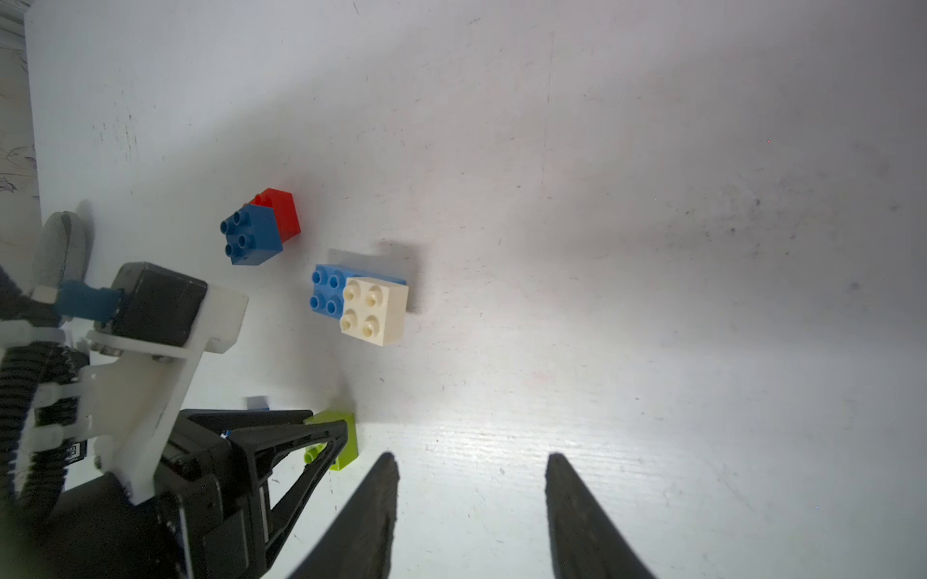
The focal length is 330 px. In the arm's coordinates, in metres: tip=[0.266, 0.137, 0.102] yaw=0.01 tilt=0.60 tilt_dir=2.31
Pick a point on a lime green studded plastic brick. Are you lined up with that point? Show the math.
Lime green studded plastic brick: pixel (343, 463)
Where the gripper would land, going straight down: (536, 379)
Error right in the picture ~ -0.136 m
Error up in the picture ~ -0.072 m
Picture right, in the arm's axes = (cos(yaw), sin(yaw)) = (cos(0.01), sin(0.01)) = (1.000, 0.010)
Picture up, in the arm's axes = (-sin(yaw), cos(yaw)) = (-0.010, 1.000)
Move = error right * picture right + error up * picture up = -0.136 * (1.000, 0.010) + (-0.072) * (-0.010, 1.000) = (-0.135, -0.073) m
Goal = tip + move = (0.266, 0.137) + (-0.135, -0.073) = (0.131, 0.064) m
Length of the move = sqrt((-0.135)**2 + (-0.073)**2) = 0.153 m
Lined up (within 0.02 m)? 0.153 >= 0.02, so no
